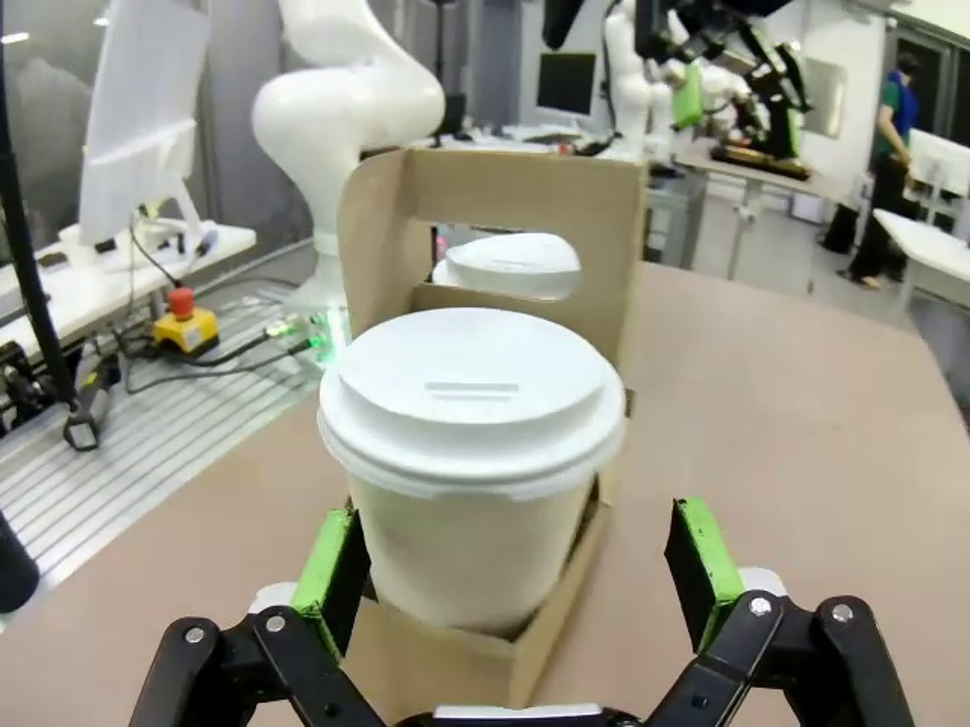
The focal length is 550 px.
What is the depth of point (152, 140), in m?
0.759
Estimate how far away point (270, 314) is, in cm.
90.9
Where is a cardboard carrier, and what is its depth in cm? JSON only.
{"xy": [597, 227], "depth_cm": 17.5}
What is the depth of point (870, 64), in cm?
419.0
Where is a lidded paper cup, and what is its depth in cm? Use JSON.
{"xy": [470, 455], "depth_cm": 13.0}
